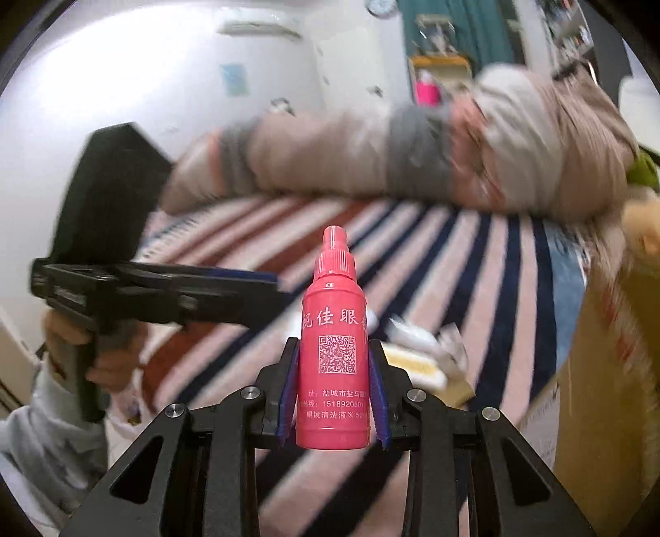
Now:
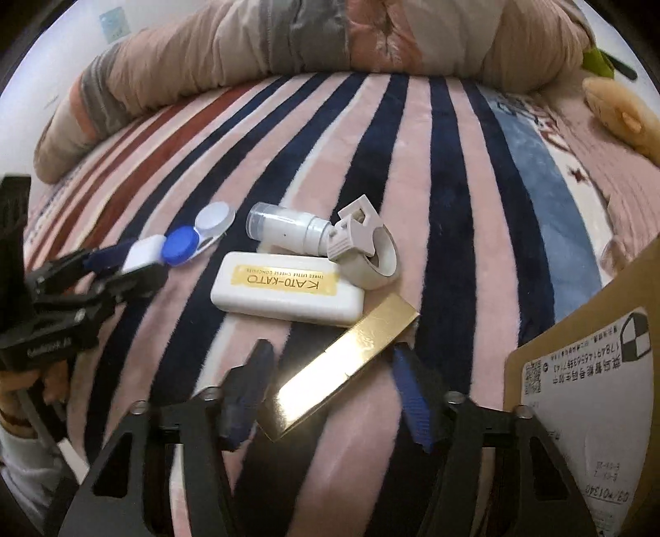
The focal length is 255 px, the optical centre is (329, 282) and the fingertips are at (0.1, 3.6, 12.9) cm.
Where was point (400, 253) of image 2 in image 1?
[469, 360]
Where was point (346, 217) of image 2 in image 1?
[443, 334]
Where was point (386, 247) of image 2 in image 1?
[462, 355]
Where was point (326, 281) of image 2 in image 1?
[430, 368]
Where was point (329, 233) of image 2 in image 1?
[433, 343]
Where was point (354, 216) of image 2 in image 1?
[450, 337]
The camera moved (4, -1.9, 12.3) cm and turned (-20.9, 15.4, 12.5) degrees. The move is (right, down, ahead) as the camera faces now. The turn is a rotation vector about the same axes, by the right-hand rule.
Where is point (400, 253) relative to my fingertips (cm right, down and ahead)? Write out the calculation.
In image 1: (469, 360)
Lens distortion: too large to triangulate
Estimated depth ~ 14.5 cm
Right of the camera ~ 4.2 cm
Down from the camera ~ -1.7 cm
From the fingertips = (right, down, depth) - fingertips = (4.2, -1.7, 14.5) - (0.1, 3.6, 12.9) = (4.1, -5.3, 1.6) cm
Between the fingers? no
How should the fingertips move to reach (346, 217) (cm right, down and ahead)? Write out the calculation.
In image 1: (443, 334)
Lens distortion: too large to triangulate
Estimated depth ~ 12.1 cm
Right of the camera = (x - centre x) * depth / focal length = (346 - 329) * 12.1 / 255 = 0.8 cm
Down from the camera = (y - centre y) * depth / focal length = (217 - 282) * 12.1 / 255 = -3.1 cm
From the fingertips = (right, down, depth) - fingertips = (0.8, -3.1, 12.1) - (0.1, 3.6, 12.9) = (0.7, -6.7, -0.8) cm
Between the fingers? no
